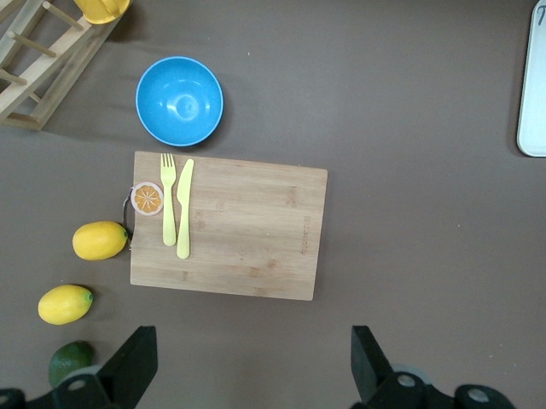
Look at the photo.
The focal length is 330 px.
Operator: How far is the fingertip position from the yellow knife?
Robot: ~17.2 inches
